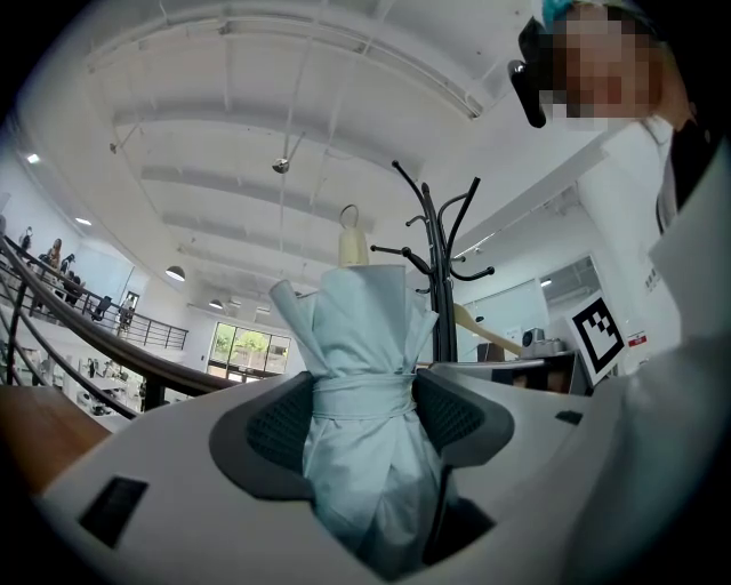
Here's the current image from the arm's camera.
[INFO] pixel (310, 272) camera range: 4.96 m
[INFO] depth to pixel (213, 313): 5.36 m
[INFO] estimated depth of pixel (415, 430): 0.07 m
